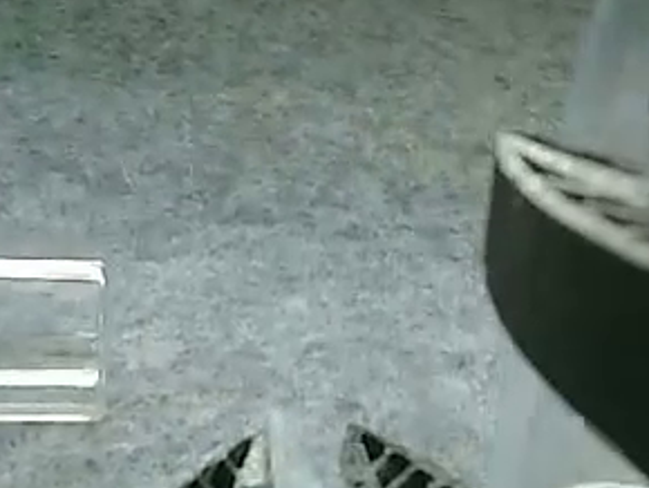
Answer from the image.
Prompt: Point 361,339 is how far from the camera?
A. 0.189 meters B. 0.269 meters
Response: B. 0.269 meters

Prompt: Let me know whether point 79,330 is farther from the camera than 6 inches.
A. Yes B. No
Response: A. Yes

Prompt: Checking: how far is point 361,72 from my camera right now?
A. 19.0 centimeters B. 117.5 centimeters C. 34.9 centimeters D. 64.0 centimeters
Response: C. 34.9 centimeters

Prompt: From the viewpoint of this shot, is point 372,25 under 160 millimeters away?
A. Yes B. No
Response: B. No

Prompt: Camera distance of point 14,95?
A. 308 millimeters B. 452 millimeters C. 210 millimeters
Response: A. 308 millimeters

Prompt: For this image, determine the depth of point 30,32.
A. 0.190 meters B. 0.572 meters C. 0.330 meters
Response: C. 0.330 meters

